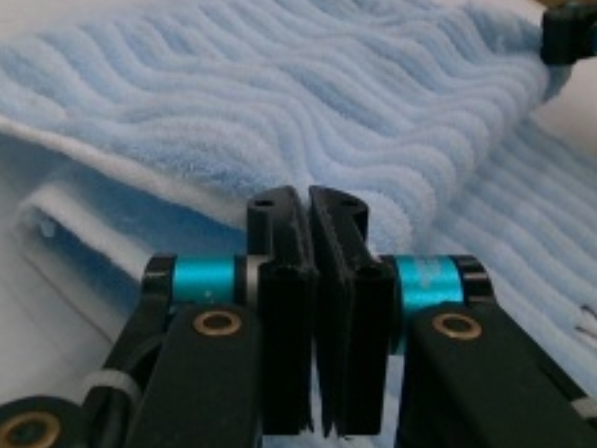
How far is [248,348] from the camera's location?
0.07 metres

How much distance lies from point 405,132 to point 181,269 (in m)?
0.15

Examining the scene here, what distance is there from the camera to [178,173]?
13.6cm

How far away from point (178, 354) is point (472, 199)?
19.5cm

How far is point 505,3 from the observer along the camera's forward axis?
47.4 cm

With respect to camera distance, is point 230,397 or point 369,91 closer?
point 230,397

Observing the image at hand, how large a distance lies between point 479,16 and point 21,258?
0.799 ft

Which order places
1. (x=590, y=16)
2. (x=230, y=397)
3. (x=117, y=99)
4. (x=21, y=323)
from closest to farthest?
(x=230, y=397) < (x=21, y=323) < (x=117, y=99) < (x=590, y=16)

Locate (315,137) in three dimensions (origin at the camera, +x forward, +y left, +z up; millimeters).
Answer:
(196, -5, 30)

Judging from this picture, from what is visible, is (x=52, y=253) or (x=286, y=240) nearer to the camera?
(x=286, y=240)

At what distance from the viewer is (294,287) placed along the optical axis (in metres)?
0.08

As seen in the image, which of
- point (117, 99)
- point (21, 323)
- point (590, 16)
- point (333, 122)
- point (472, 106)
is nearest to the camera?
point (21, 323)

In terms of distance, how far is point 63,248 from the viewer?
0.456 ft

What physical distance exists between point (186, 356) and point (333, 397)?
2.9cm

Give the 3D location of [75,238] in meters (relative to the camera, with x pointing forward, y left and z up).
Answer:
(0.143, 0.059, -0.004)

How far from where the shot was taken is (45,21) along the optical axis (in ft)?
0.68

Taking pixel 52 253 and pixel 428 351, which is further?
pixel 52 253

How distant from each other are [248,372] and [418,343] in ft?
0.07

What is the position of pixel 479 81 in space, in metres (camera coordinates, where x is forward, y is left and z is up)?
(0.258, -0.081, 0.065)

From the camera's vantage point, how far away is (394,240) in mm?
166

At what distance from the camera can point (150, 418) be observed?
5.5cm

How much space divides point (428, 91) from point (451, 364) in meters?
0.20

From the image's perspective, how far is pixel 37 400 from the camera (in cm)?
5.7
